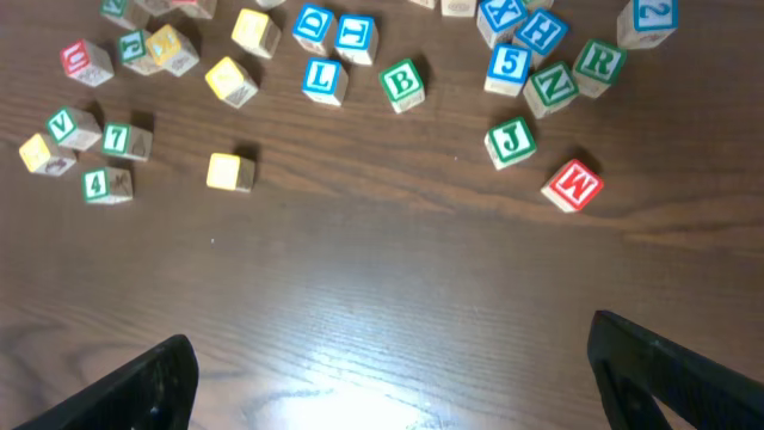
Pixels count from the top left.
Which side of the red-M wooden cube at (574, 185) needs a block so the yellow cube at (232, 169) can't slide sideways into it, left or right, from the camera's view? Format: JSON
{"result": "left"}

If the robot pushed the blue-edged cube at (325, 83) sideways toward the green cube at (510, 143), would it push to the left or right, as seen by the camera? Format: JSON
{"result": "right"}

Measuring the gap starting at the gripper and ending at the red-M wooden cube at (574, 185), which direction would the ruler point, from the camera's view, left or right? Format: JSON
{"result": "right"}

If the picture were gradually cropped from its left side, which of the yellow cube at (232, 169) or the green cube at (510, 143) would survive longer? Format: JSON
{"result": "the green cube"}

